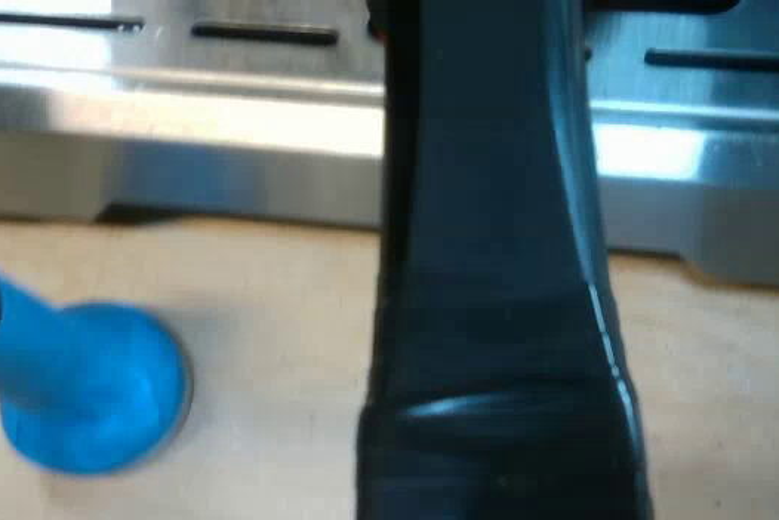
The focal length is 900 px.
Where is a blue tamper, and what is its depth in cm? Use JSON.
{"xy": [89, 388], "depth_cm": 22.2}
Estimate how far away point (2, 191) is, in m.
0.250
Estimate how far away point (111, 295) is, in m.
0.272
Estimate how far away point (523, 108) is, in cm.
9.0
